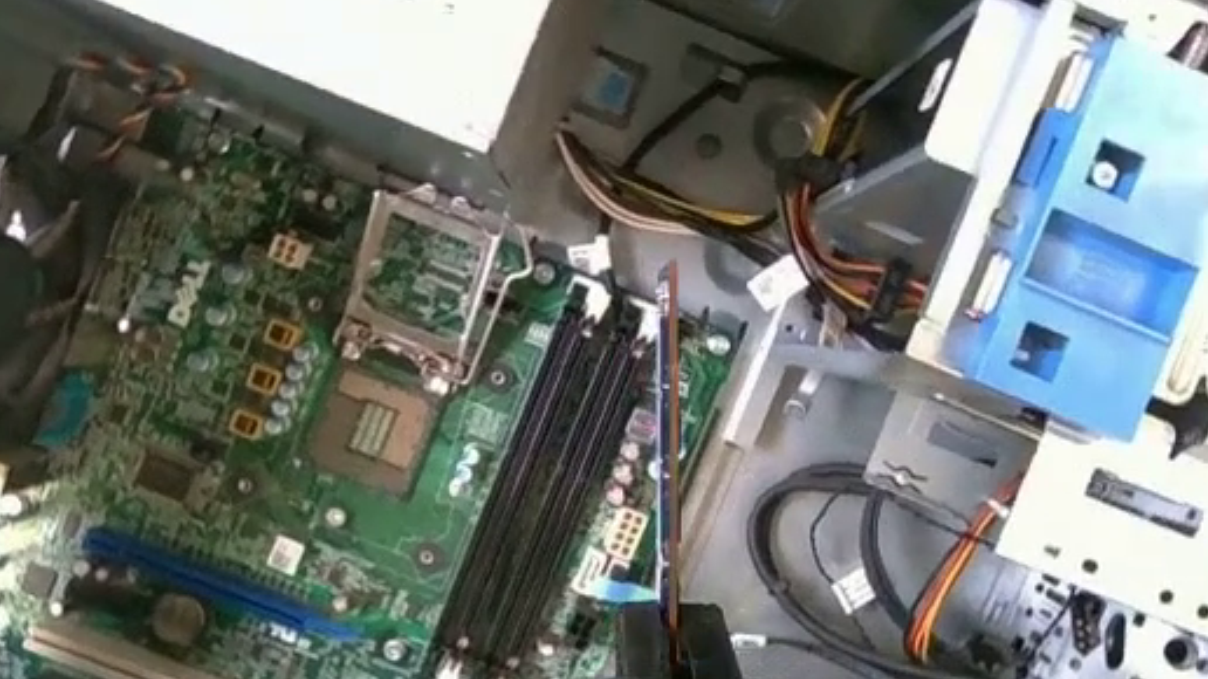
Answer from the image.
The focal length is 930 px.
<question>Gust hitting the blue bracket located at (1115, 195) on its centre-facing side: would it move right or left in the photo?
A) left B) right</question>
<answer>B) right</answer>
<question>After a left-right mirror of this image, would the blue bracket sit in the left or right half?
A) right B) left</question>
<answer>B) left</answer>
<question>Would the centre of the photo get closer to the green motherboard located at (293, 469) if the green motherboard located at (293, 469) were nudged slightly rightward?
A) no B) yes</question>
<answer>B) yes</answer>
